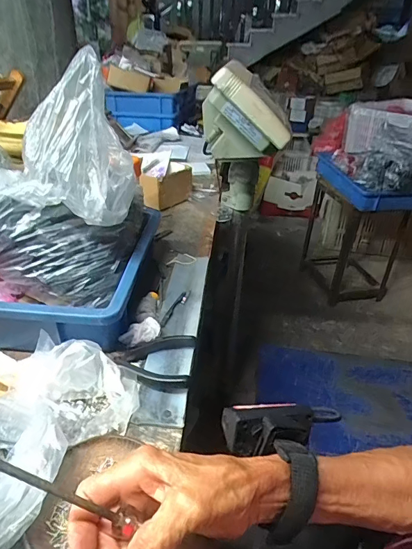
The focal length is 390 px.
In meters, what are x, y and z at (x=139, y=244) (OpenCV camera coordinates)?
(-0.090, -0.041, 0.534)

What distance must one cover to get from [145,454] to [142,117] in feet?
4.58

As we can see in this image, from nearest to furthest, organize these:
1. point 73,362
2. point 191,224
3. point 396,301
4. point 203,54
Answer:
point 73,362, point 191,224, point 396,301, point 203,54

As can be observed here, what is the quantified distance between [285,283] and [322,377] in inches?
25.83

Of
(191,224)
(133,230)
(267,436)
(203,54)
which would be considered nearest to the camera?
(267,436)

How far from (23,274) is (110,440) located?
0.766 feet

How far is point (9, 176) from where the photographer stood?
584 mm

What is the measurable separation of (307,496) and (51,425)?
20.6 cm

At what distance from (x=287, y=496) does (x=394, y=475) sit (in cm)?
9.4

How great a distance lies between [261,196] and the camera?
240.4 centimetres

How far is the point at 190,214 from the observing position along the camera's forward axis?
2.713 ft

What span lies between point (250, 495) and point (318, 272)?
169.2 centimetres

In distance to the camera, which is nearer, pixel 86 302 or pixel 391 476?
pixel 391 476

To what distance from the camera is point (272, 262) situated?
6.062 feet

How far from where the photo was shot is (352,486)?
287 millimetres

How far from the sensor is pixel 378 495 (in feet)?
0.96

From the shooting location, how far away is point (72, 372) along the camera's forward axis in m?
0.38

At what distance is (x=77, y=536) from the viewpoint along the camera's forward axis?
22.3 cm

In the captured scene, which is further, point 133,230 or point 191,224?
point 191,224

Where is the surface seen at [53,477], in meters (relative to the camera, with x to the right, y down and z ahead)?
(-0.116, 0.155, 0.292)

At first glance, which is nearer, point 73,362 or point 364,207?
point 73,362

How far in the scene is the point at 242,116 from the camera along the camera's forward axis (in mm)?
621

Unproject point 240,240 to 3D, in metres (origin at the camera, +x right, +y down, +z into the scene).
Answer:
(0.072, -0.072, 0.843)
